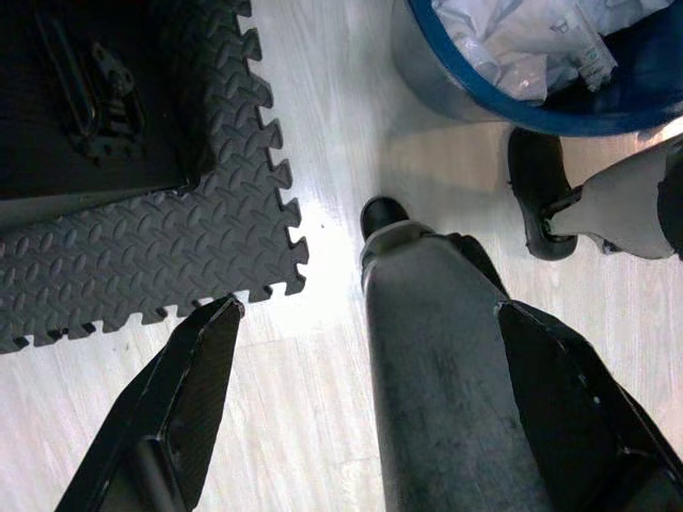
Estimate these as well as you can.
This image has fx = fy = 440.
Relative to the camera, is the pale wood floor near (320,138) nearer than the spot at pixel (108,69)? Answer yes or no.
no
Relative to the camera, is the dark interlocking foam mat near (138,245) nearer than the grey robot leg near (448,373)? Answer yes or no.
no
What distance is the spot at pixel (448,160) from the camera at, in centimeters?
57.1
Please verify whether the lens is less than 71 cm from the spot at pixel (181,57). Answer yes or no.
yes
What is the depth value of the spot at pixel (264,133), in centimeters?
55.2
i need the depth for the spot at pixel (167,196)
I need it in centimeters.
55.9
